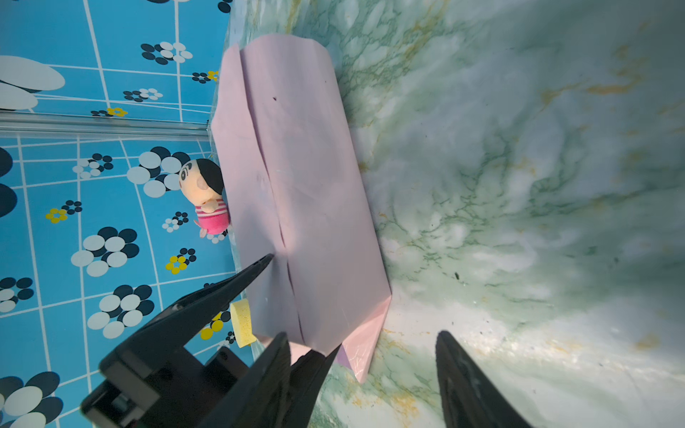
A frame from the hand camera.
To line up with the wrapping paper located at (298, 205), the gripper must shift left.
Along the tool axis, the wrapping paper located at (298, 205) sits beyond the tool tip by 8cm.
